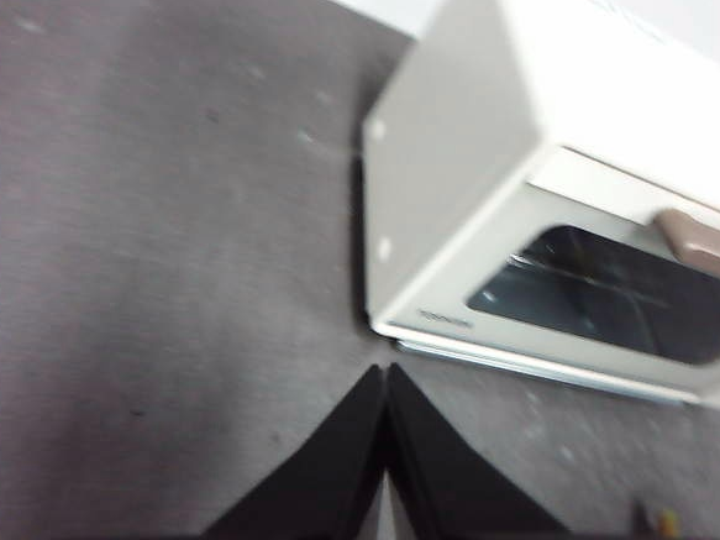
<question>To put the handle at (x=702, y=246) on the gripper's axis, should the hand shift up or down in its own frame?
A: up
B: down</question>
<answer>B</answer>
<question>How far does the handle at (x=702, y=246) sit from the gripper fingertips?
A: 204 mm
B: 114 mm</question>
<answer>A</answer>
